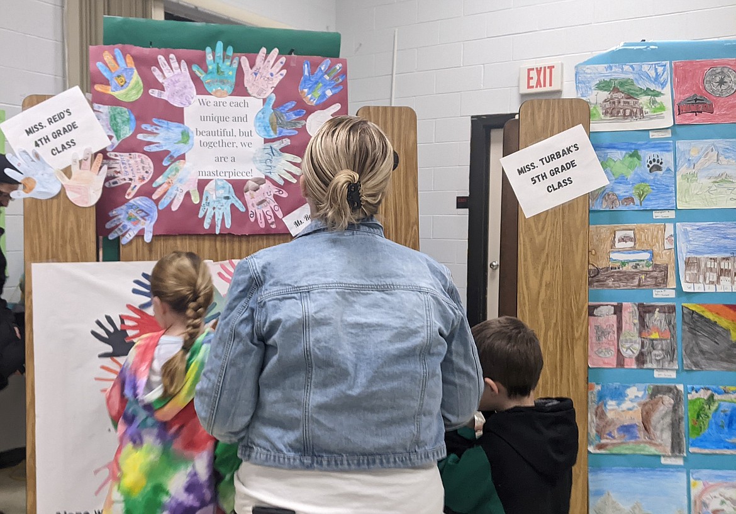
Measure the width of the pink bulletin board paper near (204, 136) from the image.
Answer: 0.73m.
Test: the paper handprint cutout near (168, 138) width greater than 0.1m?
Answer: Yes.
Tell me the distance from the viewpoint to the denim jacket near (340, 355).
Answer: 1.92m.
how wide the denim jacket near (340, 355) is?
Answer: 0.54m.
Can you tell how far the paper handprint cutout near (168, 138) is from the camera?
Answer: 2.64m.
